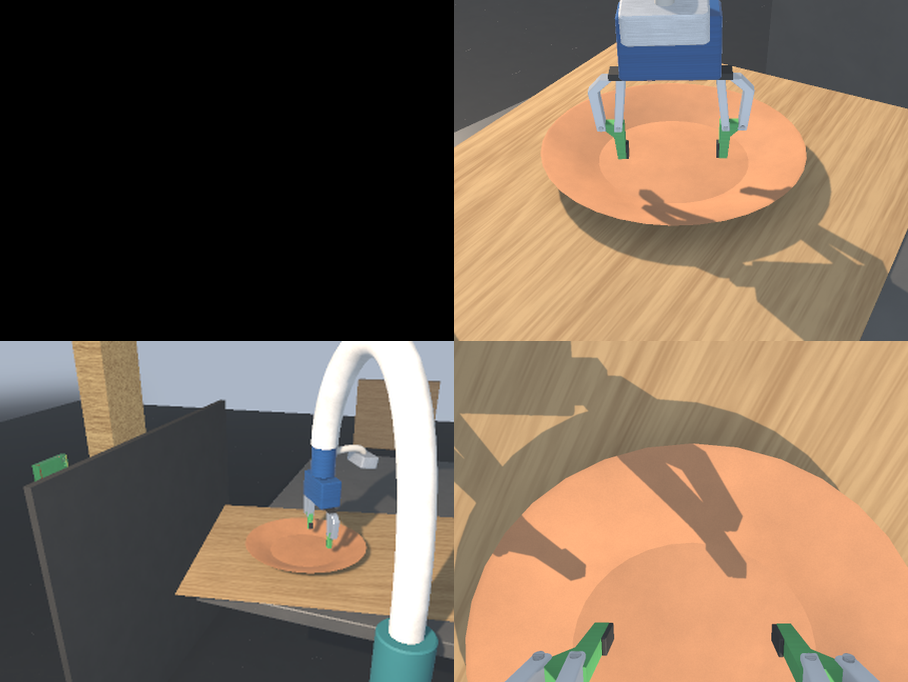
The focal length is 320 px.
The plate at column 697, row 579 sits 183 millimetres from the camera.
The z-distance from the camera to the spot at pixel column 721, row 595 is 183 millimetres.
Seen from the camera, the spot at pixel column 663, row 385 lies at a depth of 173 millimetres.
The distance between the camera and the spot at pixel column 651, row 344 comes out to 171 millimetres.
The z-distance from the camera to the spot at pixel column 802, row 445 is 173 millimetres.
